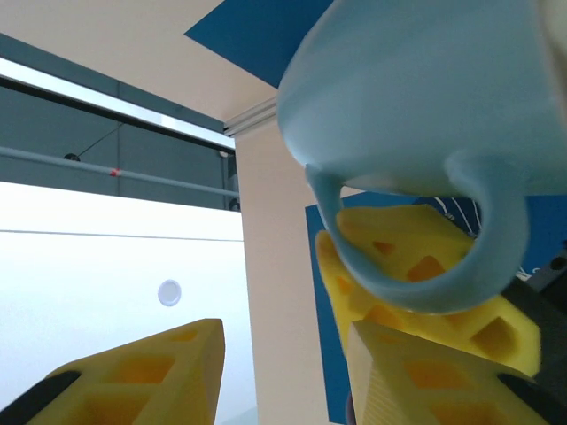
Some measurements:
Q: Estimate the camera's range to the mug at <434, 97>. [inches]
A: 2.9 inches.
Q: Up or down from the gripper's aim in the wrist cam: how far to the mug at <434, 97>? [inches]
A: Up by 2.4 inches.
Q: Is the teal handle at <489, 181> less than 5 inches from where the fingers end? (Y/N)
A: Y.
Q: Where does the mug at <434, 97> sit laterally compared with the fingertips? [inches]
A: Right by 1.2 inches.
